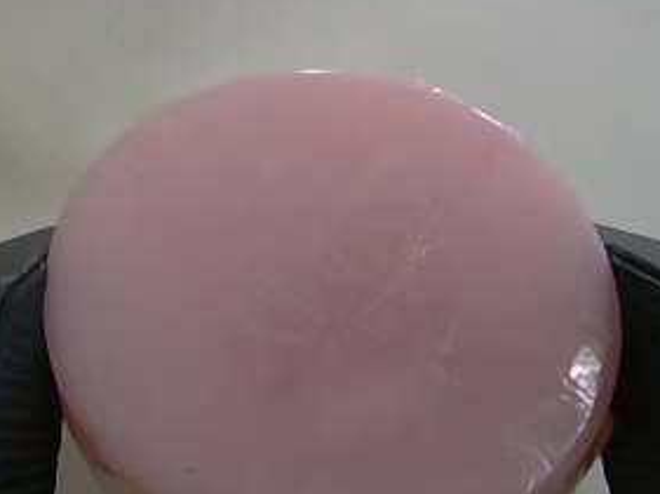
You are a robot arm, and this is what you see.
- Camera-wise, the spot at 125,342 or the spot at 198,22, which is closer? Reply in plain English.
- Looking at the spot at 125,342 and the spot at 198,22, what sits nearer the lens is the spot at 125,342.
- Depth estimate for the round pink makeup sponge @ 332,314, please. Reply in plain English.
- By my estimate, the round pink makeup sponge @ 332,314 is 3.3 in from the camera.
- Let me know the depth of the spot at 353,142. Reply in plain English.
- The depth of the spot at 353,142 is 3.7 in.
